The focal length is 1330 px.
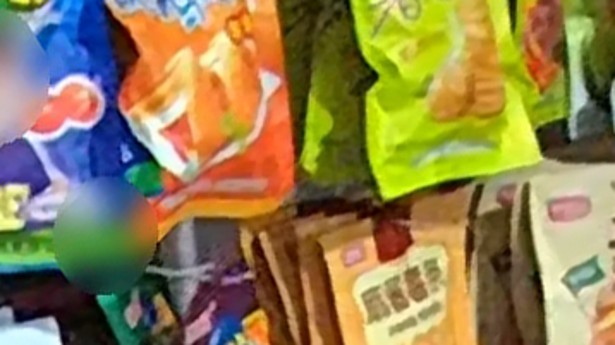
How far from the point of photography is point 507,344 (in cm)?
115.1

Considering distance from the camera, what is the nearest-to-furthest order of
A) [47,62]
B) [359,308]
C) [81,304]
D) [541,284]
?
1. [47,62]
2. [81,304]
3. [359,308]
4. [541,284]

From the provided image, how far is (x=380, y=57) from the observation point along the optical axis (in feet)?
2.963

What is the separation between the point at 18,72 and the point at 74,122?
40 mm

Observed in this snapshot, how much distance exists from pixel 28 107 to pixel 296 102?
0.929 ft

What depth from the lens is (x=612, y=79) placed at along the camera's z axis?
113.7cm

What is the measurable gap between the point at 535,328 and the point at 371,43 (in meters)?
0.352

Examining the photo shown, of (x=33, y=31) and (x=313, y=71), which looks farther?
(x=313, y=71)

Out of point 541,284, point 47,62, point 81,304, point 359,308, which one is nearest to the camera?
point 47,62

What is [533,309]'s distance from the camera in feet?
3.711

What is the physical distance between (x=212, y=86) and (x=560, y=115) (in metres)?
0.390

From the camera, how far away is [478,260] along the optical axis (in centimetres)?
115.9

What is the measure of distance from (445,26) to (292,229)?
0.624 feet

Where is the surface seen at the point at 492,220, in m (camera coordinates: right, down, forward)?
(0.160, 0.042, 1.140)

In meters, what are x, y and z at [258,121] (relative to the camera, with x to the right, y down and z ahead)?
(-0.032, -0.034, 0.868)

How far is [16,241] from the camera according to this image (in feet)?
2.335

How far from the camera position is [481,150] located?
930 mm

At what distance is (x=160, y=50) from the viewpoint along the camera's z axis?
0.799m

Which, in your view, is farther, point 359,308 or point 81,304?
point 359,308

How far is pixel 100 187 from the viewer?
28.06 inches

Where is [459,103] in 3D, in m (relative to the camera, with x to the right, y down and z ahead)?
(0.109, -0.049, 0.945)

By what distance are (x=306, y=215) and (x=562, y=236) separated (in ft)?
0.798
